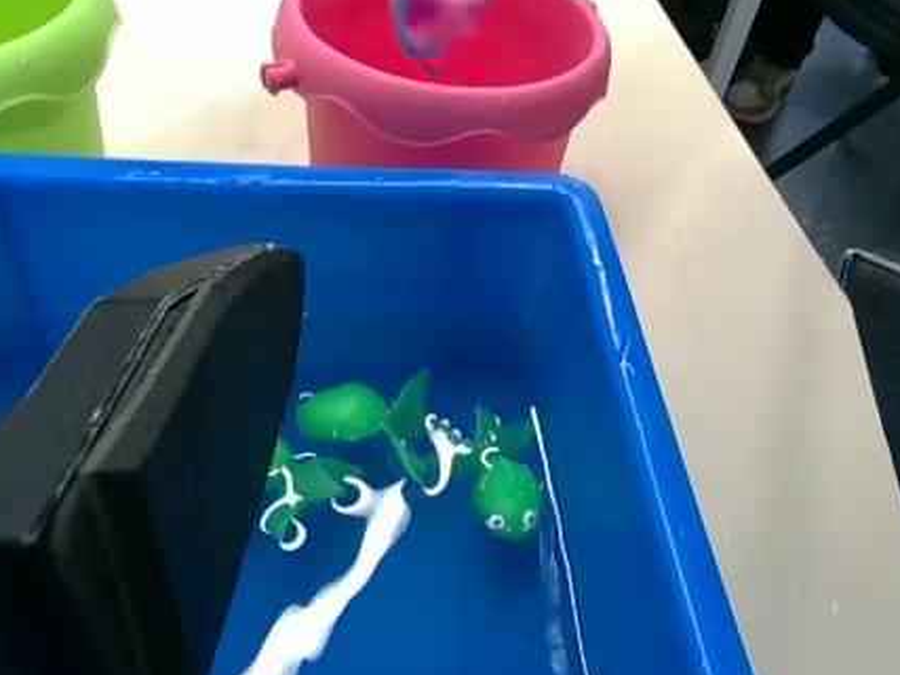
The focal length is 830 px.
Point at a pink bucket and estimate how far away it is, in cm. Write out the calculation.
Pixel: (506, 100)
Edges: (275, 54), (608, 64)
Size in the image = √((608 - 275)² + (64 - 54)²) = 333 px
Physical size ≈ 11.0 cm
Distance from the camera = focal length × physical size / size in the image = 830 × 11.0 / 333 = 27.4 cm
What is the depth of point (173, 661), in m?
0.065
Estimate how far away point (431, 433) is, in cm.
23.4
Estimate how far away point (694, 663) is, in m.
0.141
